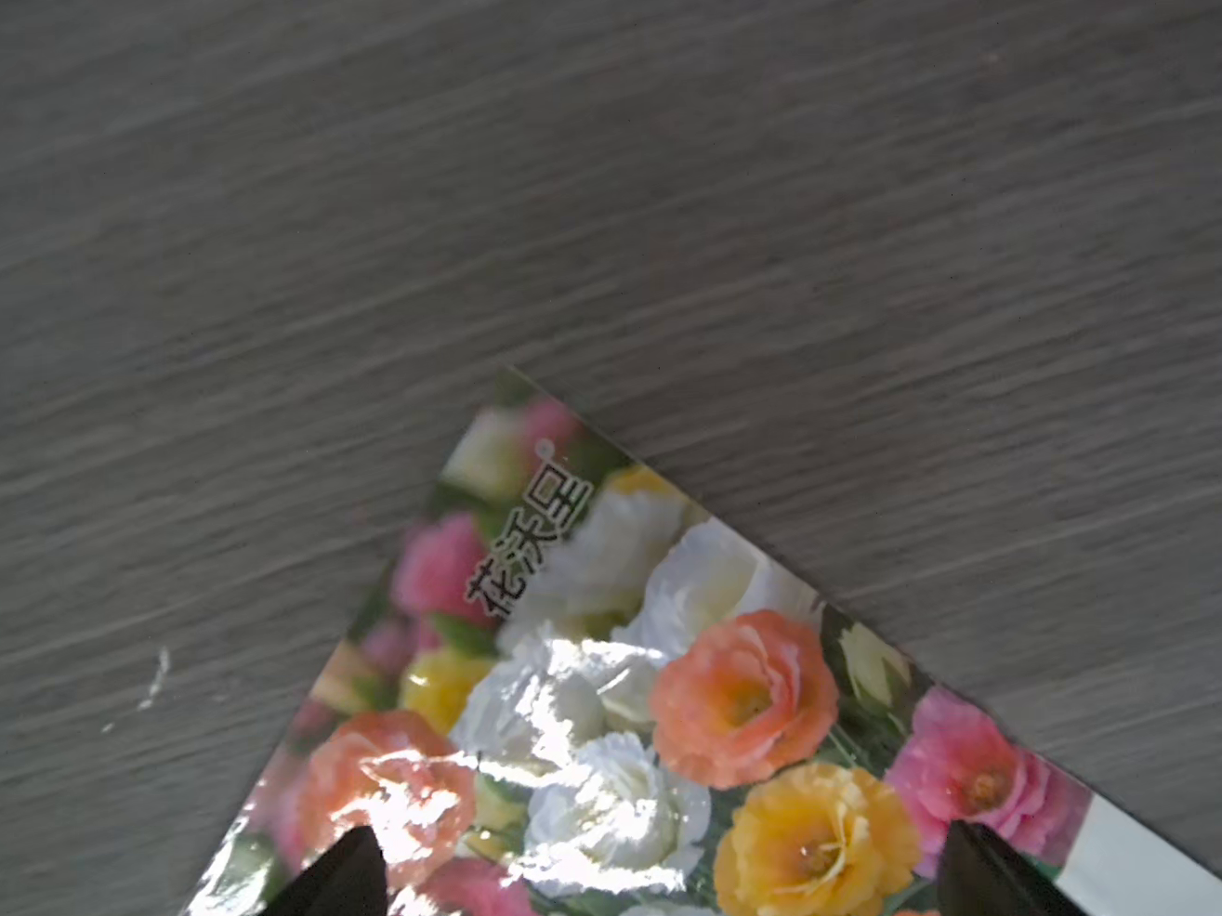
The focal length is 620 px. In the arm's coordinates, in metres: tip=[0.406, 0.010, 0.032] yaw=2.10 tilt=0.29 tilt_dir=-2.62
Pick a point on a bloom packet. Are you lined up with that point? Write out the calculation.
Bloom packet: at (656, 776)
Spot straight below the gripper: (682, 783)
Offset right in the image ≈ -0.005 m
Offset up in the image ≈ 0.001 m
Image right, in the arm's axes = (cos(yaw), sin(yaw)) = (cos(2.10), sin(2.10)) = (-0.505, 0.863)
Image up, in the arm's axes = (-sin(yaw), cos(yaw)) = (-0.863, -0.505)
Move = offset right × image right + offset up × image up = -0.005 × (-0.505, 0.863) + 0.001 × (-0.863, -0.505) = (0.002, -0.005) m
New position = tip + move = (0.406, 0.010) + (0.002, -0.005) = (0.408, 0.005) m
Distance to move = √(0.002² + (-0.005)²) = 0.005 m
Lined up (within 0.02 m)? 0.005 < 0.02, so yes
